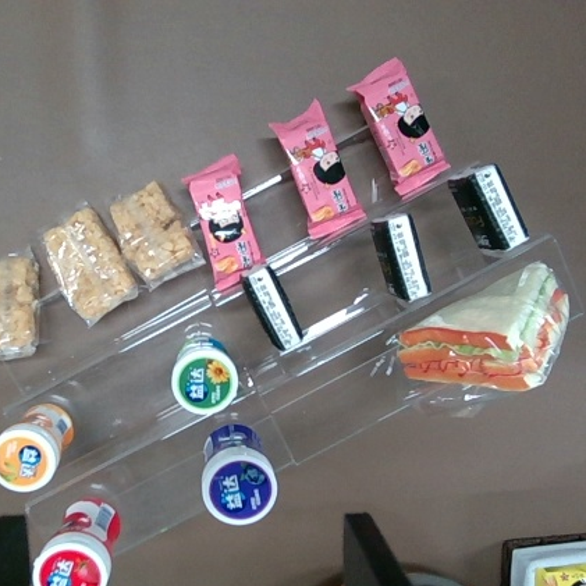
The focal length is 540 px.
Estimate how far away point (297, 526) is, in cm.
64.0
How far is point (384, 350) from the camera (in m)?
0.62
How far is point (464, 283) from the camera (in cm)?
47.2
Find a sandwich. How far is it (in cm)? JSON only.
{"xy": [494, 337], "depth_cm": 37.1}
